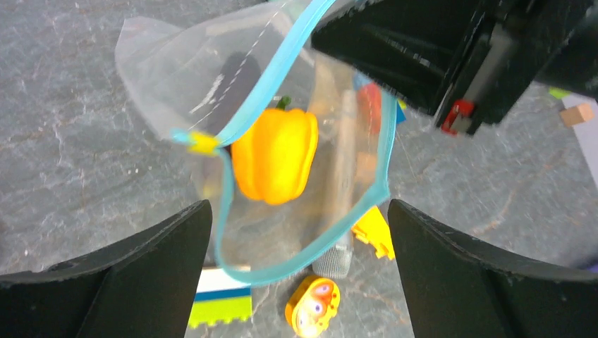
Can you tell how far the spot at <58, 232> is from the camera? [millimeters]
approximately 299 millimeters
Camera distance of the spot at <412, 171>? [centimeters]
approximately 42.8 centimeters
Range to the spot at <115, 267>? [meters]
approximately 0.074 meters
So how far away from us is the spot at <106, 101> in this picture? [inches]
approximately 13.3 inches
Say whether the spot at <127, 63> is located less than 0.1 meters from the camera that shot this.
no
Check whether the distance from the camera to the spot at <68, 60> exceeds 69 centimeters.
no
